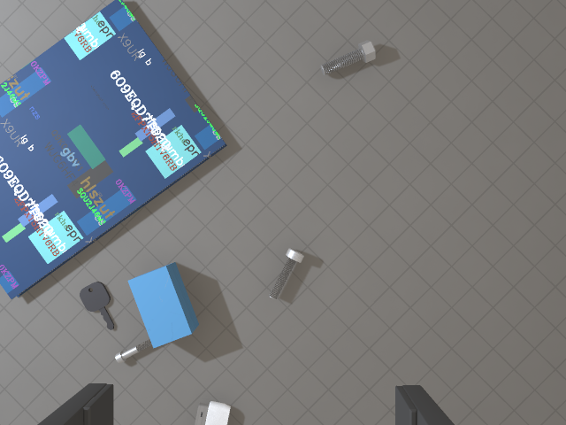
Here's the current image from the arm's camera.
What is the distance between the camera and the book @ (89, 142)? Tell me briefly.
Close to 0.387 m.

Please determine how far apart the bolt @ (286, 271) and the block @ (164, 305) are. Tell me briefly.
About 0.107 m apart.

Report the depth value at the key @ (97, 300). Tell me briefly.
I'd say 0.394 m.

